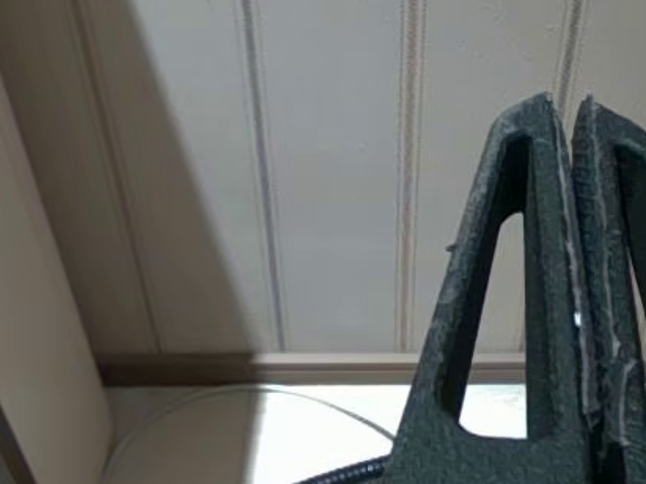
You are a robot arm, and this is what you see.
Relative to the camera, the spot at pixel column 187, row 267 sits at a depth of 43 in.
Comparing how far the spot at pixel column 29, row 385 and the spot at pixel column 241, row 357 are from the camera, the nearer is the spot at pixel column 29, row 385.
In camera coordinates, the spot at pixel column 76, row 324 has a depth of 43 in.
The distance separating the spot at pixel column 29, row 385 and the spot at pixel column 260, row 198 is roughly 10 in.
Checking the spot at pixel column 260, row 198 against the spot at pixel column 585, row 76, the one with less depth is the spot at pixel column 585, row 76.
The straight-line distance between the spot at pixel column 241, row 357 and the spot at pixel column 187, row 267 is 7 in.
